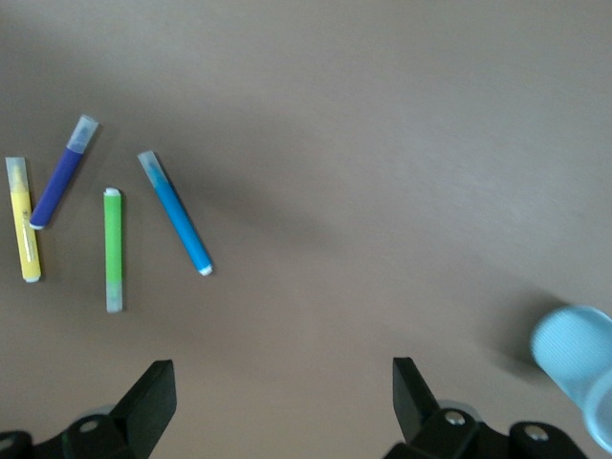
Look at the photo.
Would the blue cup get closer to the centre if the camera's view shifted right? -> Yes.
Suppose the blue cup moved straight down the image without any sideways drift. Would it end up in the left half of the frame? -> No.
